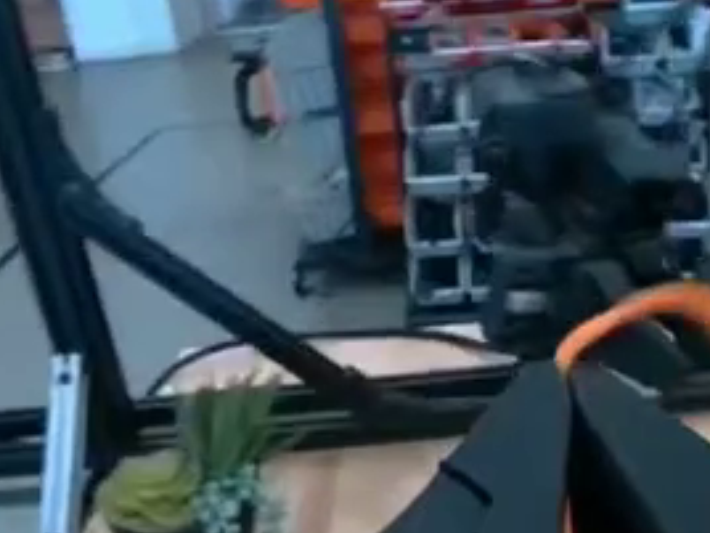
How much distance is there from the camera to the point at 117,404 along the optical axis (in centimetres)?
69.4

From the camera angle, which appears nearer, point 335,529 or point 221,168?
point 335,529

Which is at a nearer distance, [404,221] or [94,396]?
[94,396]

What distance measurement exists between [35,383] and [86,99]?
3151 mm

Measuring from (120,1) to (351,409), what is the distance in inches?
195.42

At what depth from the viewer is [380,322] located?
2358 millimetres

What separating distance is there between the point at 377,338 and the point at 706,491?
2.477ft

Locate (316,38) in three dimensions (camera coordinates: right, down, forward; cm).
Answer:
(-10.1, -64.7, 246.4)

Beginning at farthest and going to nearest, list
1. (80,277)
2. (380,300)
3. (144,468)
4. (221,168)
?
(221,168)
(380,300)
(80,277)
(144,468)

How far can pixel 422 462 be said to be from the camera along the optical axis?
0.65 metres

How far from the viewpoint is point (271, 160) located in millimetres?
3813

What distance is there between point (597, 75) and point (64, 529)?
1.73m

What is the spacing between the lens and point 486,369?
2.366 ft

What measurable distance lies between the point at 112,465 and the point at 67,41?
16.648 feet

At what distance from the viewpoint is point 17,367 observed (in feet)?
8.63

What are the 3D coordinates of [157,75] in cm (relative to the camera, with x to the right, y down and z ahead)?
(-117.2, -115.9, 539.5)

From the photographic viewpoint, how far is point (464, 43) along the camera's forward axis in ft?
6.93

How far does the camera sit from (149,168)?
156.02 inches

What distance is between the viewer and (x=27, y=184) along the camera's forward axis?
609 millimetres

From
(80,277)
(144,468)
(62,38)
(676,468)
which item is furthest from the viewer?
(62,38)

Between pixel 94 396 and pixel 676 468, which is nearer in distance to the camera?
pixel 676 468

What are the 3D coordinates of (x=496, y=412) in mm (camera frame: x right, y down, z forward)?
(15, 15, 89)

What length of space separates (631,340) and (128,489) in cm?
32.5
